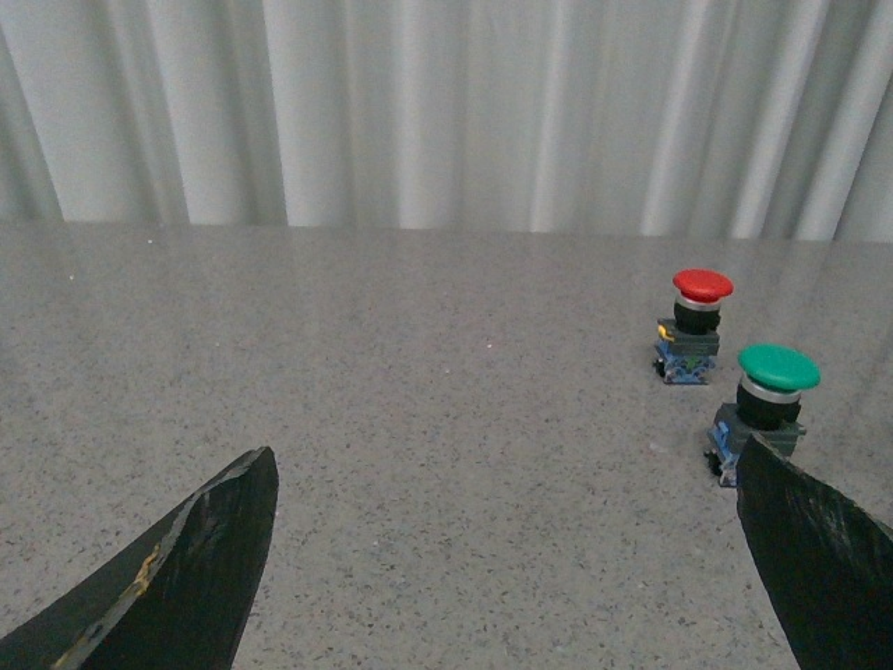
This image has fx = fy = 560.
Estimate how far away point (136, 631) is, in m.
0.061
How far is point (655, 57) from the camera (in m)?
0.609
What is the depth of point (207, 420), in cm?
35.6
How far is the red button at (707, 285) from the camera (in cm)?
36.4
